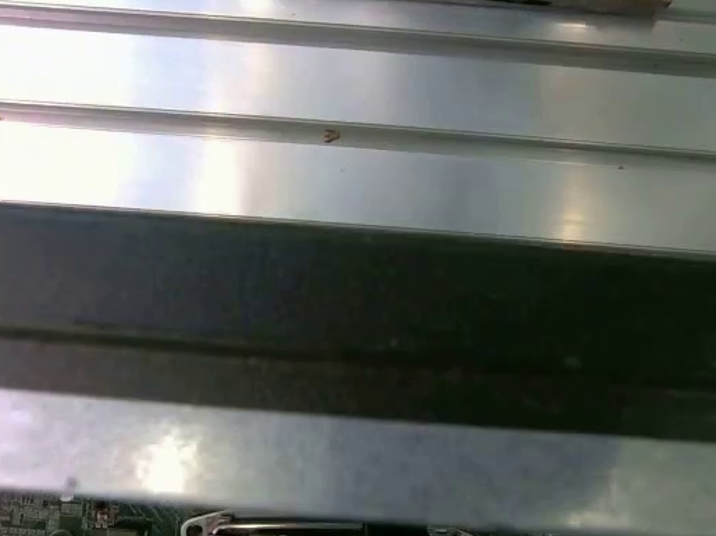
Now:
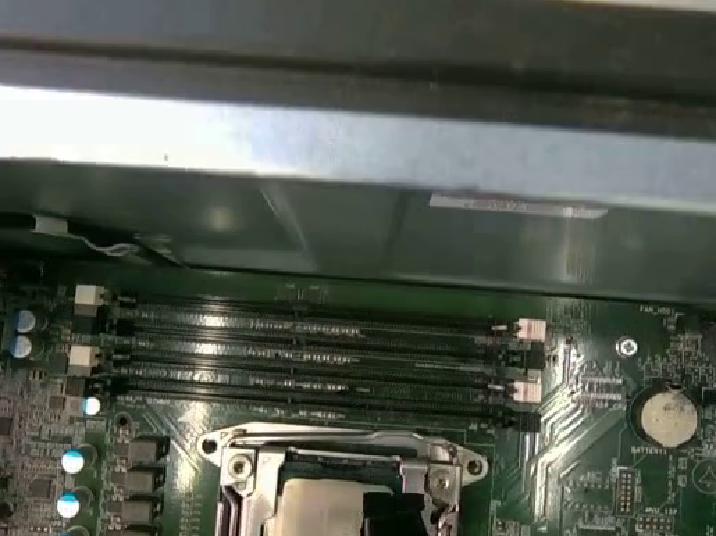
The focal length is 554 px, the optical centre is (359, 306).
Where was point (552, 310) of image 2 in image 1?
hidden
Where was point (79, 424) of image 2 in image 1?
[54, 508]
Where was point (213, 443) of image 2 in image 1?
[198, 529]
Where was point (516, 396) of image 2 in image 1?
hidden
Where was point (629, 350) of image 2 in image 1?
hidden
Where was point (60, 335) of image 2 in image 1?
hidden
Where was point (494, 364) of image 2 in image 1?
hidden
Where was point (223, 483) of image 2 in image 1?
out of view
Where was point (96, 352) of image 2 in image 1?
hidden
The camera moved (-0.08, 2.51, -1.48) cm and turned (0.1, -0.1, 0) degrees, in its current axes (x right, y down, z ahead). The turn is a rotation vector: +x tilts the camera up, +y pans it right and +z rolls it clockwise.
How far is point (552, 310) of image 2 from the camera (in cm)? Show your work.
Same point in image 1: hidden, so can't triangulate
Depth: about 19.9 cm
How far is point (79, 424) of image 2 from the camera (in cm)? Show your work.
Same point in image 1: (54, 508)
Lens distortion: small
Without the rotation = (54, 508) rotated by (-0.1, 0.1, 0) degrees = (55, 509)
Parallax in y = 509 - 424 = 85 px
Pixels from centre = 509 - 306 = 203 px
Depth = (focal length * move down - pixels from centre * move ahead) / parallax = (554 * 2.51 - 203 * (-1.48)) / 85 = (1390.54 - (-300.44)) / 85 = 1690.98 / 85 = 19.9 cm
